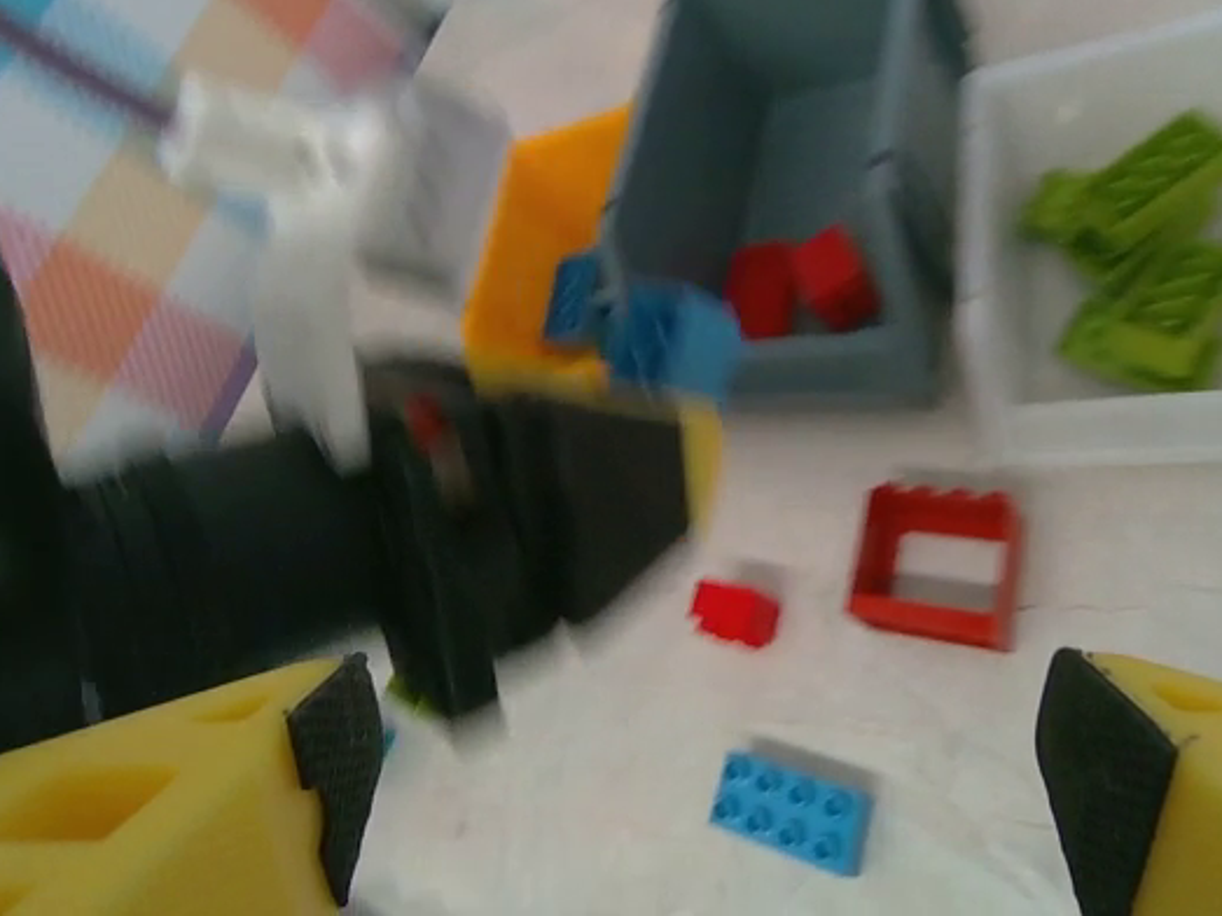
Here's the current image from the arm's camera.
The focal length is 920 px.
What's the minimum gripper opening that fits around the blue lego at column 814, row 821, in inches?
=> 1.2 in
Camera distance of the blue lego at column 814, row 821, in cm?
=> 37.0 cm
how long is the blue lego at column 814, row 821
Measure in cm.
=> 6.5 cm
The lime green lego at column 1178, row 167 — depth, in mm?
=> 392 mm
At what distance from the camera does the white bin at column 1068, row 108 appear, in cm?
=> 42.5 cm
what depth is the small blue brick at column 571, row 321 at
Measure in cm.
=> 57.2 cm
